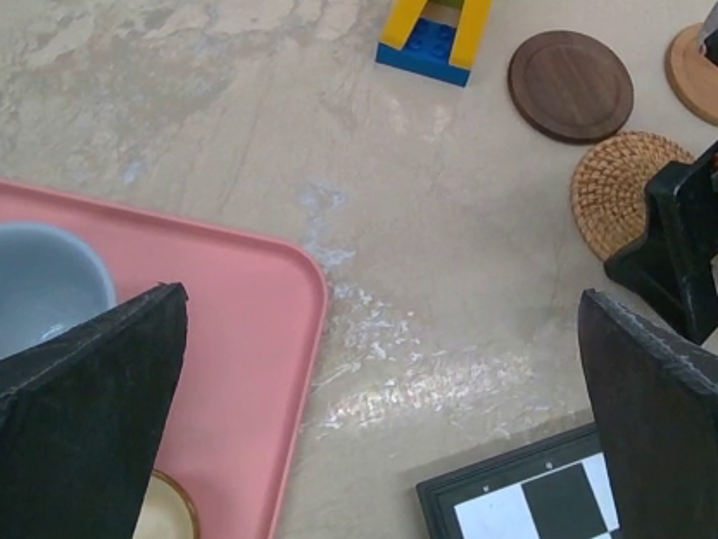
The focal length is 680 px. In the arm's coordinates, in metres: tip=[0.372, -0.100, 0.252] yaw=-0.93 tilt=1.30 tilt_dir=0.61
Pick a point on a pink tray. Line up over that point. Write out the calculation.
Pink tray: pixel (256, 287)
Going straight down, the gripper lands at: (349, 434)
Offset right in the image ≈ -0.056 m
Offset up in the image ≈ 0.078 m
Image right, in the arm's axes = (cos(yaw), sin(yaw)) = (cos(-0.93), sin(-0.93)) = (0.598, -0.802)
Image up, in the arm's axes = (-sin(yaw), cos(yaw)) = (0.802, 0.598)
Move = offset right × image right + offset up × image up = -0.056 × (0.598, -0.802) + 0.078 × (0.802, 0.598) = (0.029, 0.092) m
New position = tip + move = (0.372, -0.100) + (0.029, 0.092) = (0.401, -0.008) m
Length of the move = √(0.029² + 0.092²) = 0.096 m
Lined up before moving (within 0.02 m)? 0.096 ≥ 0.02, so no
